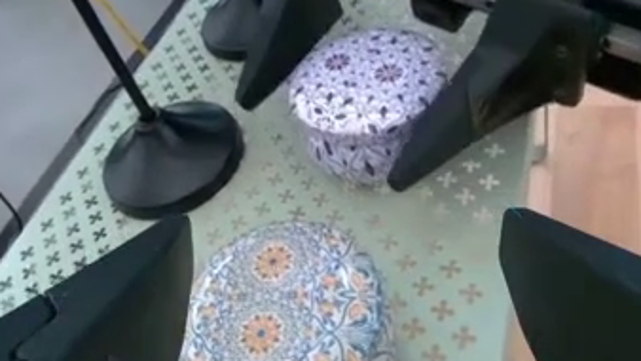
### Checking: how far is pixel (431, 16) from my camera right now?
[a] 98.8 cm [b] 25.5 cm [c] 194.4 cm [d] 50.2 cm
b

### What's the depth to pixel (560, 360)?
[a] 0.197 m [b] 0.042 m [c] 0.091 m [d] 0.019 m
c

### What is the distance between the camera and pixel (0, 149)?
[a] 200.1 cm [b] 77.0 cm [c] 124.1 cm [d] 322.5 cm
a

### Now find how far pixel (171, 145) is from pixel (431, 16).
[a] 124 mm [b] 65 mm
a

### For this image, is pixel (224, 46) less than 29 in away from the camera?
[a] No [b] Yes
b

